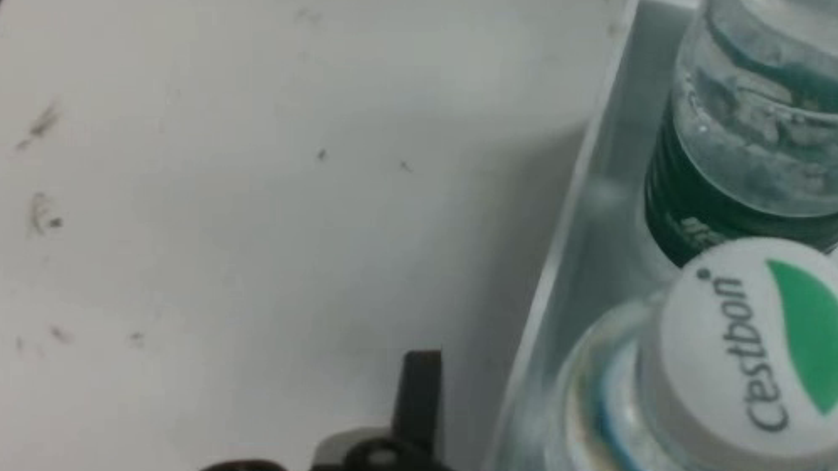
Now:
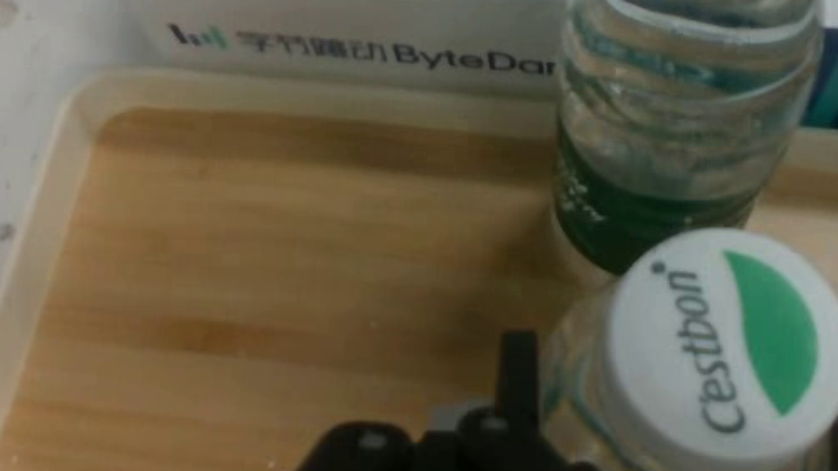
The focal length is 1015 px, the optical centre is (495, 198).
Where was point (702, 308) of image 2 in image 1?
moved
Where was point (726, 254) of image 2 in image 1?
moved
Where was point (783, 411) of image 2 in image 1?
moved
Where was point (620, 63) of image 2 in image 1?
moved
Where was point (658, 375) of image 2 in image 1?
moved
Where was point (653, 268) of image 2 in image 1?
moved
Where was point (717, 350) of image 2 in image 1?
moved
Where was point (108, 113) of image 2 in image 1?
out of view
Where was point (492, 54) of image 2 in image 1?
out of view
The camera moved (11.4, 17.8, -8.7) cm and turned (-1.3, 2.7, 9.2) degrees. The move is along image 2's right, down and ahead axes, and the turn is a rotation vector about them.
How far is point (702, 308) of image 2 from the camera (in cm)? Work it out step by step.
Match in image 1: it moved, so can't triangulate
Depth by eye: about 14.0 cm
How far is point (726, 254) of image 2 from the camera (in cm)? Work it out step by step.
Match in image 1: it moved, so can't triangulate
Depth by eye: about 14.6 cm
